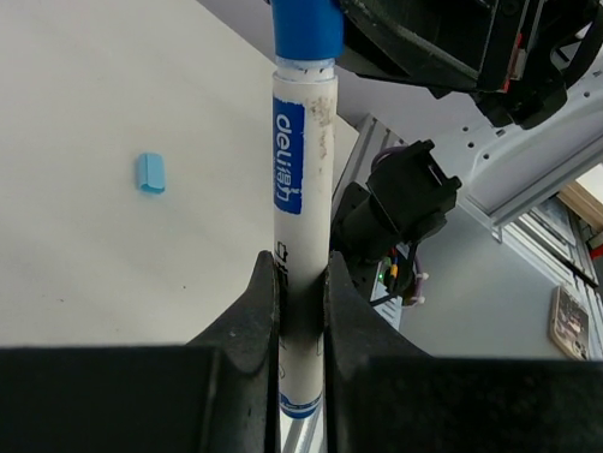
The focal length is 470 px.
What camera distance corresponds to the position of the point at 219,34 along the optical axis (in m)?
0.668

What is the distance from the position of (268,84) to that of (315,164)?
1.952ft

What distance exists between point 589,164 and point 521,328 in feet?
0.912

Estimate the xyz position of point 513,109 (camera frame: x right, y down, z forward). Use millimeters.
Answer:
(127, -70, 276)

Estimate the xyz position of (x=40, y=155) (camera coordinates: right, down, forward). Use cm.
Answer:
(-22.1, -6.0, 39.7)

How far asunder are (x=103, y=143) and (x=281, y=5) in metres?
0.398

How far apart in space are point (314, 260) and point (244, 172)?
1.389 feet

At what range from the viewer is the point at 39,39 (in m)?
0.467

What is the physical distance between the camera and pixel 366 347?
3.28 inches

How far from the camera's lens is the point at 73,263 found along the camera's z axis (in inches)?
14.33

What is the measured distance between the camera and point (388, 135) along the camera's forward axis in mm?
790

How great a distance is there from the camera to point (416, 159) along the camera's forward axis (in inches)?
18.18

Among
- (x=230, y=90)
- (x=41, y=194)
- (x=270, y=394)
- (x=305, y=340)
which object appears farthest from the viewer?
(x=230, y=90)

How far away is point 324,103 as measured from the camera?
100 millimetres

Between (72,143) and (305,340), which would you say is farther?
(72,143)

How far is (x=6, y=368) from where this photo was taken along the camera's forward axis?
0.114 ft

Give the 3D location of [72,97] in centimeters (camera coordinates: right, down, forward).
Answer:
(-22.1, -12.4, 45.0)

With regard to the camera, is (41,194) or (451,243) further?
(451,243)

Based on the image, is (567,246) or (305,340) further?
(567,246)

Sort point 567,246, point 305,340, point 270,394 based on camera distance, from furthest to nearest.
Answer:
1. point 567,246
2. point 305,340
3. point 270,394

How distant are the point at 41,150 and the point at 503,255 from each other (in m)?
0.693

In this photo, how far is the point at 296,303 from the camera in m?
0.129

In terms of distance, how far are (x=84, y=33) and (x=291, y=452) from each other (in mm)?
473
